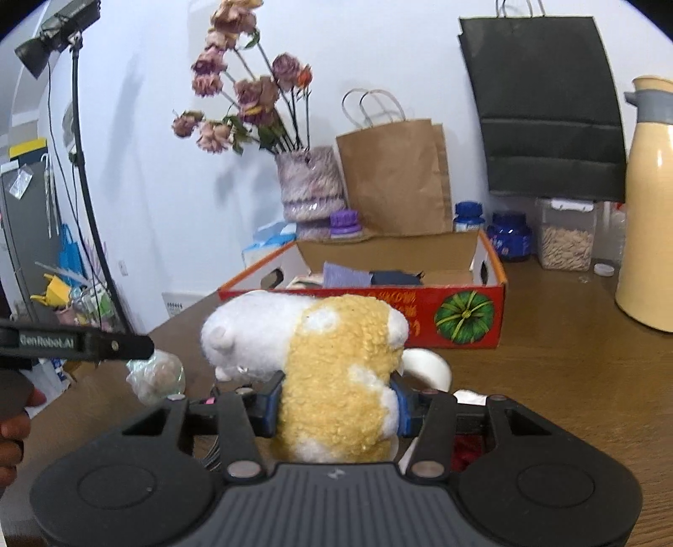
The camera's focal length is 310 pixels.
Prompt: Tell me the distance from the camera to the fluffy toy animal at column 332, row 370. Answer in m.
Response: 0.116

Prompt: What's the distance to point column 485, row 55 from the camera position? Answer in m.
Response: 0.335

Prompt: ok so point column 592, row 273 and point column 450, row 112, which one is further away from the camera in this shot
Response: point column 450, row 112

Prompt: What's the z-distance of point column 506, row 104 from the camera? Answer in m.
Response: 0.359

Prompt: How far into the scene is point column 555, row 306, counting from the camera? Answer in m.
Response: 0.334

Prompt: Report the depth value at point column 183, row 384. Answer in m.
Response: 0.299

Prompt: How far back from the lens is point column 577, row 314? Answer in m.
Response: 0.306

